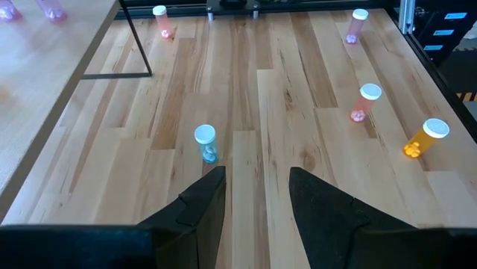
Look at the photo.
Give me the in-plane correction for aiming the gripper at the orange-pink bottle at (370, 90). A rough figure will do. right: 17 centimetres, then up: 0 centimetres
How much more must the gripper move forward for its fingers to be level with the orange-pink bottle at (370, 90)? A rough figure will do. approx. 25 centimetres
